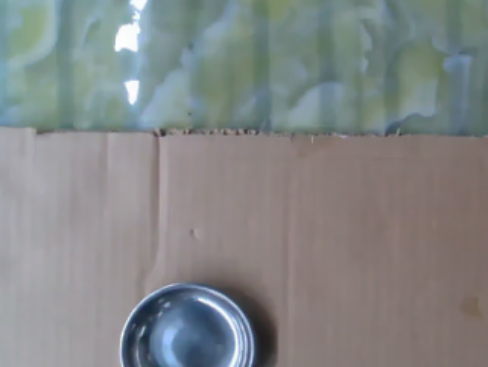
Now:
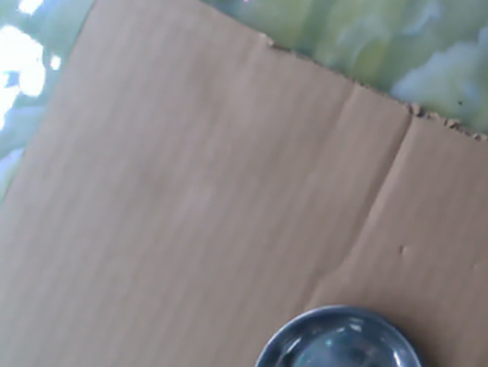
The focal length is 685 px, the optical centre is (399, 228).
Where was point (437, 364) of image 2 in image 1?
[254, 301]
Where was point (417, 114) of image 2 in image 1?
[161, 135]
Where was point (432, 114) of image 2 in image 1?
[172, 130]
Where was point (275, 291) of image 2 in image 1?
[117, 300]
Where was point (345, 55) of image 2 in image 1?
[96, 116]
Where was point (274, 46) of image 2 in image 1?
[39, 132]
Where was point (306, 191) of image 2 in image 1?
[107, 221]
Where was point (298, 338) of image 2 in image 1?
[145, 324]
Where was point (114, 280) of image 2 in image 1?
[2, 342]
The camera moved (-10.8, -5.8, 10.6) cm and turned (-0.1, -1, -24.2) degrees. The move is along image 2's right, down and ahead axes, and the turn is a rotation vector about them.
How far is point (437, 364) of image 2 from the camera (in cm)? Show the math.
In image 1: (254, 301)
Lens distortion: small
Corrected for the turn = (254, 301) rotated by (0.1, 1, 24.2) degrees = (249, 236)
Shift in x = 249 - 437 = -188 px
Pixels from centre = 249 - 399 = -150 px
Depth = (focal length × move right - pixels from centre × move ahead) / shift = (685 × (-10.8) - (-150) × 10.6) / (-188) = (-7398 - (-1590)) / (-188) = -5808 / (-188) = 30.9 cm
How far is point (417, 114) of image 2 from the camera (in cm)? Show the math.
In image 1: (161, 135)
Lens distortion: small
Corrected for the turn = (161, 135) rotated by (0.1, 1, 24.2) degrees = (233, 48)
Shift in x = 233 - 417 = -184 px
Pixels from centre = 233 - 399 = -166 px
Depth = (focal length × move right - pixels from centre × move ahead) / shift = (685 × (-10.8) - (-166) × 10.6) / (-184) = (-7398 - (-1759.6)) / (-184) = -5638.4 / (-184) = 30.6 cm
